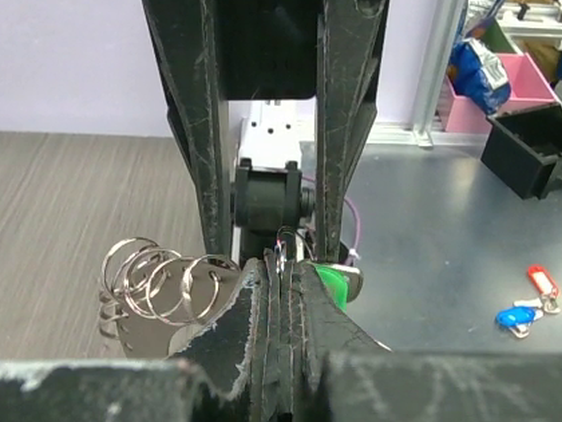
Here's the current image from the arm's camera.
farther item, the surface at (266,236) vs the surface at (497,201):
surface at (497,201)
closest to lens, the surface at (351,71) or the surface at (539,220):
surface at (351,71)
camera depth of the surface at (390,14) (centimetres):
74.6
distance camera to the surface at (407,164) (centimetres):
79.1
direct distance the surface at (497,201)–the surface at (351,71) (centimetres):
64.4
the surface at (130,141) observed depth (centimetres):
81.5
